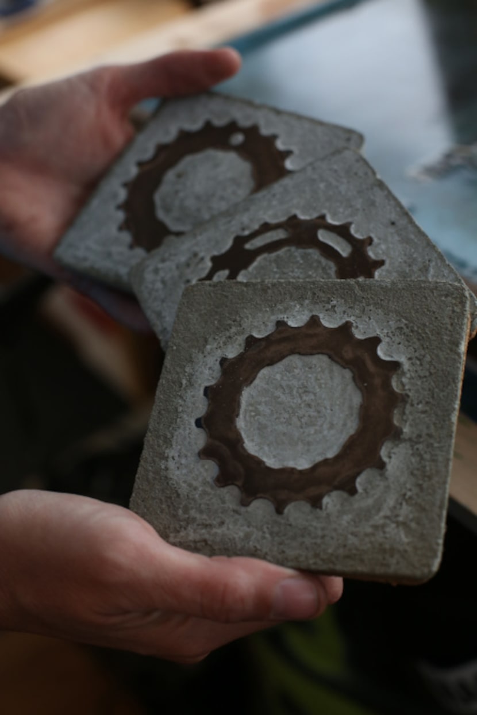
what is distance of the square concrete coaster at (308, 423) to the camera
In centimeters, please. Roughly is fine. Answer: The camera is 40 cm from the square concrete coaster at (308, 423).
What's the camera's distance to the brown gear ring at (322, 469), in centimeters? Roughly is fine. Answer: 39 cm.
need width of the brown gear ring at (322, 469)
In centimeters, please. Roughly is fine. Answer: I'd estimate 8 cm.
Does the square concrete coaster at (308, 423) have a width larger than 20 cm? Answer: no
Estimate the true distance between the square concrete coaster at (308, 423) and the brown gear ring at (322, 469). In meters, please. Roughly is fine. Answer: Approximately 0.02 m.
